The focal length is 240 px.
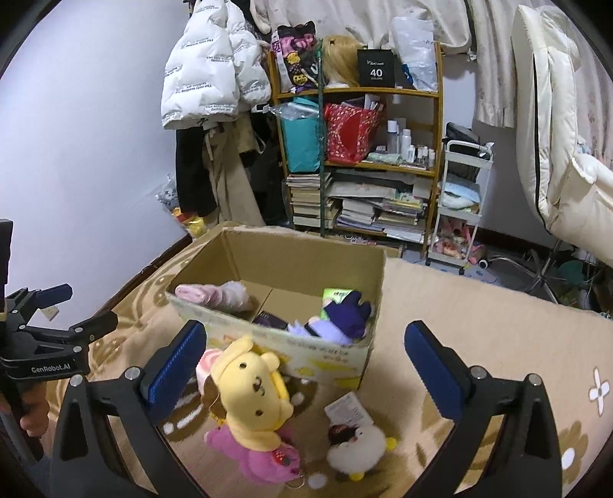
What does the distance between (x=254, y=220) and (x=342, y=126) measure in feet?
2.036

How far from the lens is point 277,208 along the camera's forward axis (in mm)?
1255

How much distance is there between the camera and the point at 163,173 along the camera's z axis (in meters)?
1.057

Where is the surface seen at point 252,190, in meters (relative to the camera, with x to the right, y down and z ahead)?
(-0.278, -0.331, 1.190)

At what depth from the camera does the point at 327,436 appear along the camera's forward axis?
20.6 centimetres

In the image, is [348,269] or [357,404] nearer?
[357,404]

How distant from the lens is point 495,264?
0.919m

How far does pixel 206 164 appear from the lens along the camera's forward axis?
96.9 cm

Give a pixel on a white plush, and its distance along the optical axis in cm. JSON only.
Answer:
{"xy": [356, 448], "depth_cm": 16.6}

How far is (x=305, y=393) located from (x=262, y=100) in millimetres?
995

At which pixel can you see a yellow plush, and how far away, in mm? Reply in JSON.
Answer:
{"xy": [251, 395], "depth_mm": 181}

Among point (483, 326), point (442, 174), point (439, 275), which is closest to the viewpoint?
point (483, 326)

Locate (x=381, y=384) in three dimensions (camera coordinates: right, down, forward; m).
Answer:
(0.094, 0.161, 0.251)

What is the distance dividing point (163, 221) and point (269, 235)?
111.8cm

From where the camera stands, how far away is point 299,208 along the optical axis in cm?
114.0

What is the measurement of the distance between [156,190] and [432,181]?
1.320m

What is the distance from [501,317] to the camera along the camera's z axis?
11.30 inches

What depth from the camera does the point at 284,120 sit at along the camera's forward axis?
2.800 ft

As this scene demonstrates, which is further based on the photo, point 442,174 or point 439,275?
point 442,174
